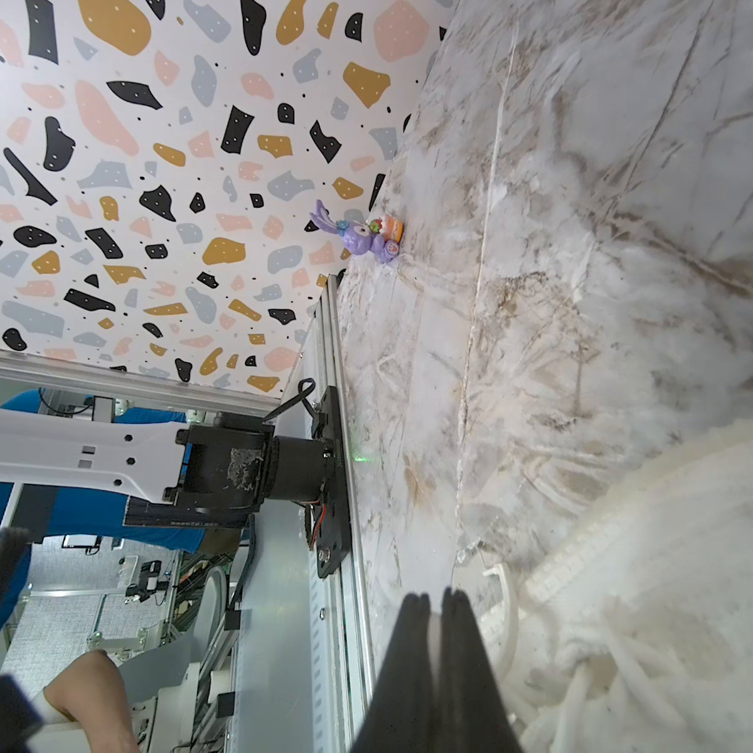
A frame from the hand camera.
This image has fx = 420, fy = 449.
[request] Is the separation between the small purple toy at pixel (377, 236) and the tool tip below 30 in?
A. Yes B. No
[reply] A. Yes
